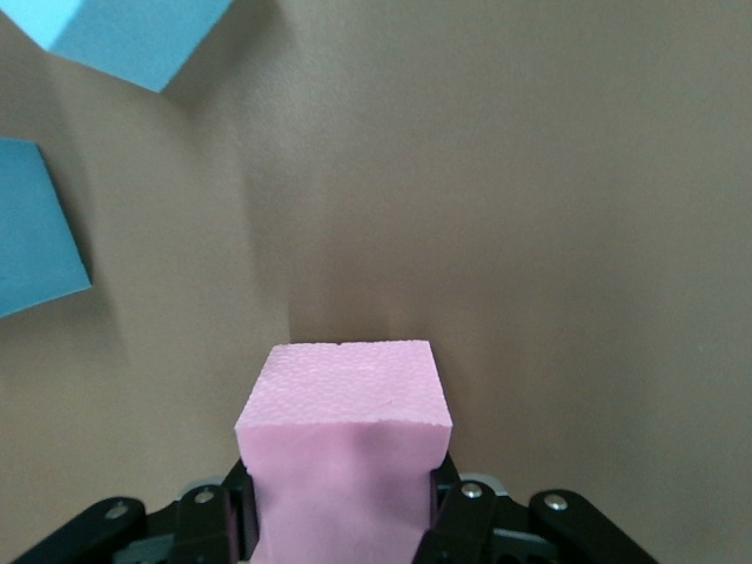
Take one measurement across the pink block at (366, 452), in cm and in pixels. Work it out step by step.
True size ≈ 5.7 cm
Edges: (240, 452), (445, 452)
Size in the image = 445 - 240 = 205 px
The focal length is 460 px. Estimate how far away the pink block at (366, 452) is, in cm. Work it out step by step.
Depth = focal length × true size / size in the image = 460 × 5.7 / 205 = 12.8 cm
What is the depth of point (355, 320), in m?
0.19
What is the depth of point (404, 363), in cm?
16.0
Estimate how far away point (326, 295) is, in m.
0.19
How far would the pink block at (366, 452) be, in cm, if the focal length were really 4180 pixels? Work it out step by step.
Depth = focal length × true size / size in the image = 4180 × 5.7 / 205 = 116.2 cm
